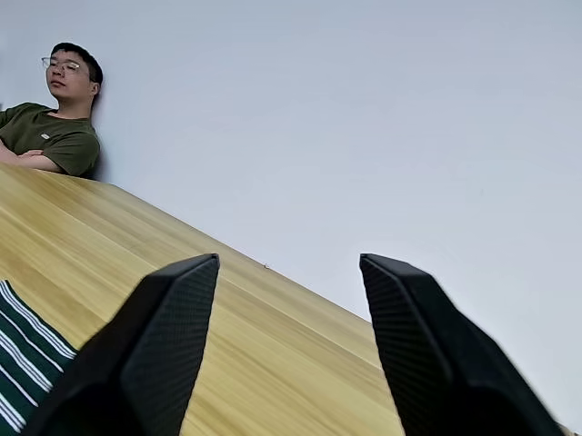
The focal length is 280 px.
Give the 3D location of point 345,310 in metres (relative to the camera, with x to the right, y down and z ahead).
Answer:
(0.144, 0.197, 0.735)

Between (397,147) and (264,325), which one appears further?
(397,147)

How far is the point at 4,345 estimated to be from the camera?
0.254 meters

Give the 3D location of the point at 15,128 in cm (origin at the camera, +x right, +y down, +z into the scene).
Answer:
(-94.2, -36.9, 92.5)

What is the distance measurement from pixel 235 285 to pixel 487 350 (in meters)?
0.583

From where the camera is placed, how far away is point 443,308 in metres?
0.064

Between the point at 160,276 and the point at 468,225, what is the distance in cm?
69.6

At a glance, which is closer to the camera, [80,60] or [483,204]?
[483,204]

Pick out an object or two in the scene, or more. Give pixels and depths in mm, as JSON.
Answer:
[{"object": "T-shirt", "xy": [19, 331], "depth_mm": 279}]

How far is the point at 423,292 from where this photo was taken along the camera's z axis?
6.7cm

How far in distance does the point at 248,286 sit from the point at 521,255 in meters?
0.592

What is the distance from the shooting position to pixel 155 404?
6.2 cm

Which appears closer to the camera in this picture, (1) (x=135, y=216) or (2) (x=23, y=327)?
(2) (x=23, y=327)

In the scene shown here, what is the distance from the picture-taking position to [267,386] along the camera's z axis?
36.3 cm

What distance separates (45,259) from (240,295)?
1.062 feet

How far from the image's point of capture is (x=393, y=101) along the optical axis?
0.658 meters

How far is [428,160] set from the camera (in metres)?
0.638

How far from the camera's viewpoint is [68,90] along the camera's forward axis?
3.152 ft
